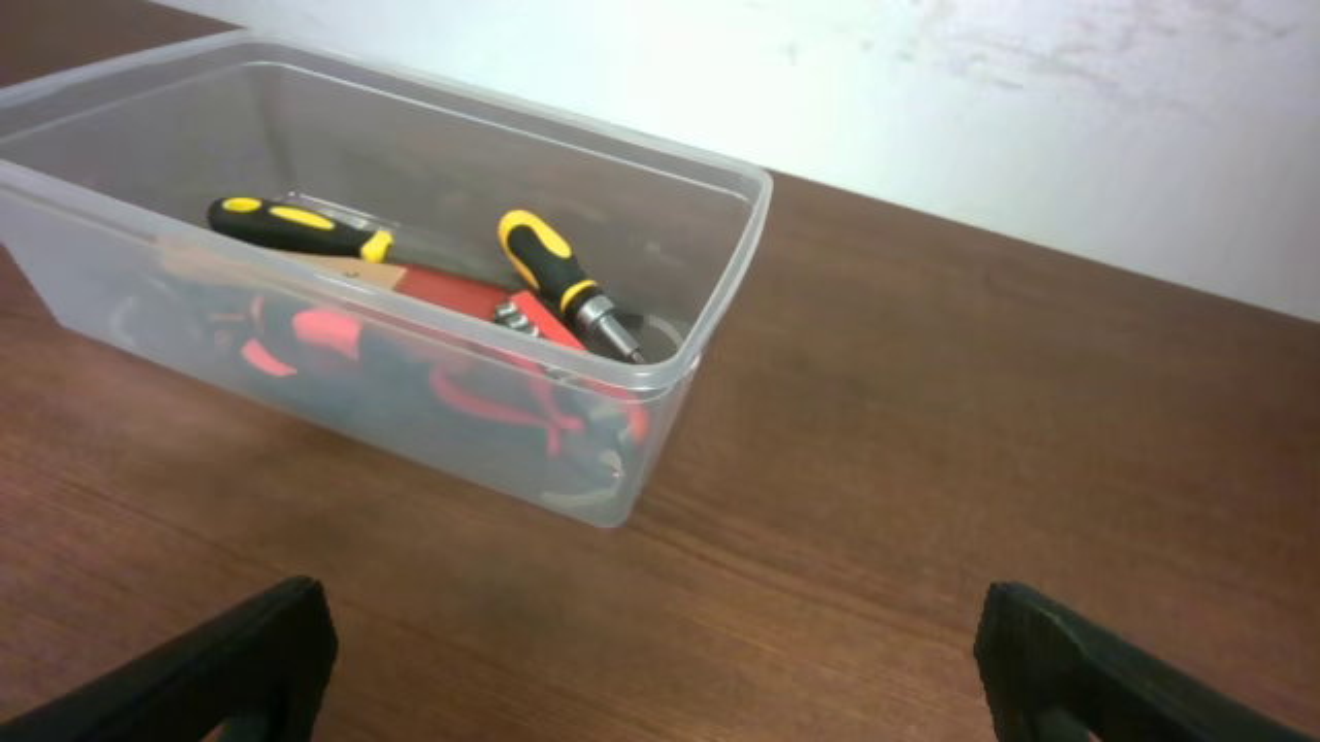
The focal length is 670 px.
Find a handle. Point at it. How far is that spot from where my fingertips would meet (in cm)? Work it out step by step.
Where the fingertips would meet: pixel (652, 614), depth ≈ 9.5 cm
Handle: pixel (277, 225), depth ≈ 37.2 cm
Forward = object depth − fingertip depth = 37.2 − 9.5 = 27.7 cm
Right of the fingertips ≈ -21.1 cm
Down from the fingertips ≈ -11.5 cm
Straight-line distance = √(forward² + right² + down²) = √(27.7² + (-21.1)² + (-11.5)²) = 36.7 cm
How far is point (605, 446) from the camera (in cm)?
24.1
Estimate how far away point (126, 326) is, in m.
0.299
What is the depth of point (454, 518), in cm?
27.4
